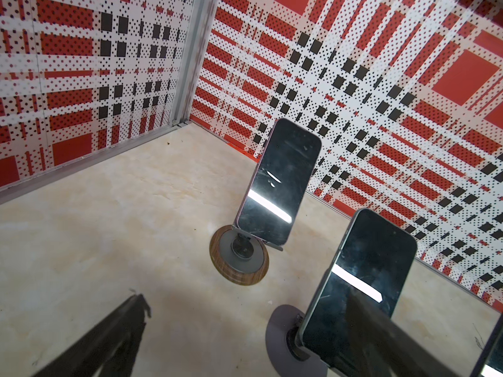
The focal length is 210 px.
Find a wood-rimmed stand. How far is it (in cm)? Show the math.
Pixel: (258, 264)
Endpoints: (209, 242), (267, 271)
Size in the image = √((267 - 209)² + (271 - 242)²) = 65 px
Actual size ≈ 9.3 cm
Distance from the camera = focal length × actual size / size in the image = 210 × 9.3 / 65 = 30.0 cm
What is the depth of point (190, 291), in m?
0.253
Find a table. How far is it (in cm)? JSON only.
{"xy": [69, 245], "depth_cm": 23.5}
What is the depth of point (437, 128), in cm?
45.4
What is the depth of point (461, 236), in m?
0.541
